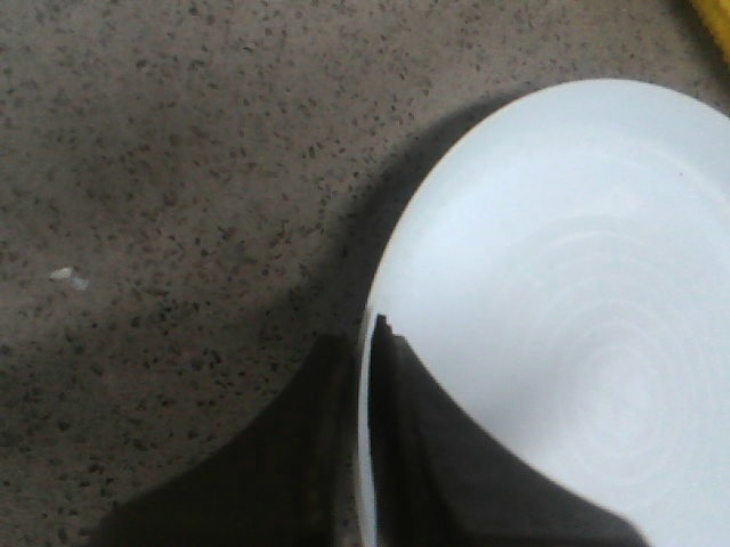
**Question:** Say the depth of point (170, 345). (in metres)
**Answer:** Depth: 0.143 m.

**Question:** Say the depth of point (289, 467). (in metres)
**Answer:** Depth: 0.070 m.

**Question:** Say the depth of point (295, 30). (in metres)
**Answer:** Depth: 0.169 m.

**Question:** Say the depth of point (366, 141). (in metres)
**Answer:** Depth: 0.167 m.

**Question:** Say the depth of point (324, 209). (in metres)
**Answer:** Depth: 0.160 m.

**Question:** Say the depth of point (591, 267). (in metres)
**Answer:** Depth: 0.181 m.

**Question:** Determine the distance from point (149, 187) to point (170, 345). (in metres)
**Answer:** 0.042 m or so.

